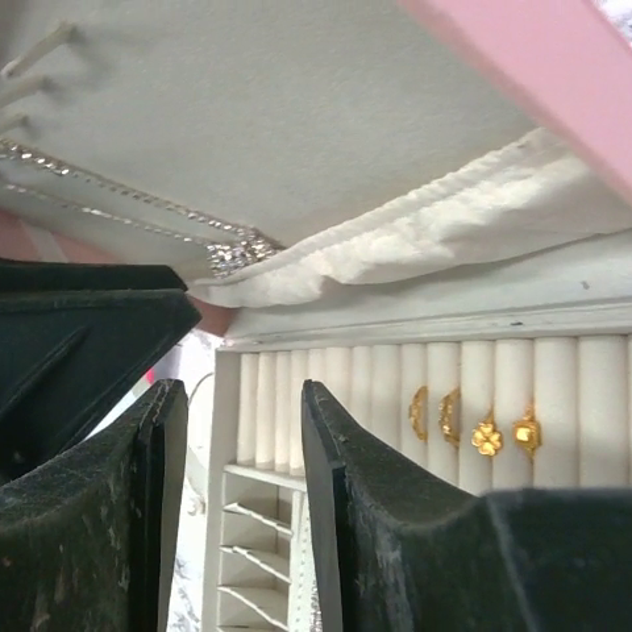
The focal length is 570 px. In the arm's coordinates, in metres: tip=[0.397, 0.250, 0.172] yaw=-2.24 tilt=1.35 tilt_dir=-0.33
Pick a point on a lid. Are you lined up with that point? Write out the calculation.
Lid: pixel (253, 115)
Where the gripper would land if lowered vertically: (456, 414)
Gap right in the picture ≈ 0.027 m, ignoring height (the point only appears left of the landing spot because of the viewpoint)
Gap up in the picture ≈ 0.062 m
Picture right, in the arm's axes = (cos(yaw), sin(yaw)) = (cos(-2.24), sin(-2.24)) = (-0.620, -0.784)
Picture up, in the arm's axes = (-sin(yaw), cos(yaw)) = (0.784, -0.620)
Move = gap right × picture right + gap up × picture up = 0.027 × (-0.620, -0.784) + 0.062 × (0.784, -0.620) = (0.032, -0.060) m
New position = tip + move = (0.397, 0.250) + (0.032, -0.060) = (0.429, 0.190) m
Distance to move = √(0.032² + (-0.060)²) = 0.068 m
Lined up (within 0.02 m)? 0.068 ≥ 0.02, so no
